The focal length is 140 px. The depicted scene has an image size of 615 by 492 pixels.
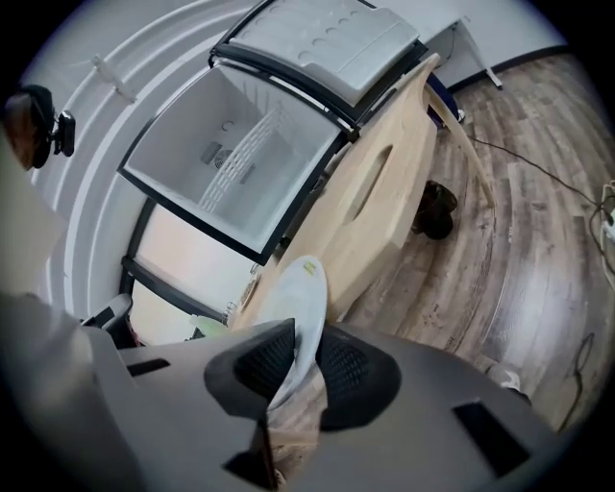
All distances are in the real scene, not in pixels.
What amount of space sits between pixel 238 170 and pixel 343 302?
44.4 cm

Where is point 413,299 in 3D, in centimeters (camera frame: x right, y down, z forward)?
(55.8, 26.7, 63.4)

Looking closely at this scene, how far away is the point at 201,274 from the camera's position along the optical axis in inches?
38.74

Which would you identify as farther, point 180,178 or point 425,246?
point 425,246

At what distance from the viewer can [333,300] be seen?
0.360 ft

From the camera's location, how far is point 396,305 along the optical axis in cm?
70.3

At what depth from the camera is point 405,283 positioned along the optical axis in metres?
0.725

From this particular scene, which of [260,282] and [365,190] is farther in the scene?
[260,282]

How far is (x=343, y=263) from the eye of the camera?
0.361ft

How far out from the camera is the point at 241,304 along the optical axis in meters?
0.456

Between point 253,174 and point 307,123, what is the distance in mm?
244

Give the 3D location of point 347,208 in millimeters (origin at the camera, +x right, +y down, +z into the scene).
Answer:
(47, -46, 160)

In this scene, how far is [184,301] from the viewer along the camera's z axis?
896mm

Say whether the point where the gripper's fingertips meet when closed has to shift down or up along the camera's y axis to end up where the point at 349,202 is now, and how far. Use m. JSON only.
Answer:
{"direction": "up", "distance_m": 0.107}

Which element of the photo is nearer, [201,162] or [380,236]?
[380,236]

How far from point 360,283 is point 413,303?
0.785m

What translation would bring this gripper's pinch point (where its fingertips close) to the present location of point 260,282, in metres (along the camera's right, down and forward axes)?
(-0.121, 0.045, 0.285)

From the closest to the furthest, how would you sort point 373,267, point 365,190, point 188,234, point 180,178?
point 373,267 → point 365,190 → point 180,178 → point 188,234

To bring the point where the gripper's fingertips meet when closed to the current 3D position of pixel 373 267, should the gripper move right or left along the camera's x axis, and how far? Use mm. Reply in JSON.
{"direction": "right", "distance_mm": 50}

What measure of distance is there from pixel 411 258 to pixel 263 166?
91.6 centimetres

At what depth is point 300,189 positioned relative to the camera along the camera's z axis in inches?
12.11

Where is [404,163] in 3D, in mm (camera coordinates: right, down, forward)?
(83, -72, 100)

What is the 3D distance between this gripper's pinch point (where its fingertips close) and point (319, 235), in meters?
0.110

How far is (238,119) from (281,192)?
33.4cm

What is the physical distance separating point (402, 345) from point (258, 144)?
0.526 metres

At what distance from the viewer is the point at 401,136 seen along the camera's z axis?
4.94 inches

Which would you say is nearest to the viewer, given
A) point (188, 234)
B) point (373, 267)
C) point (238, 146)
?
point (373, 267)
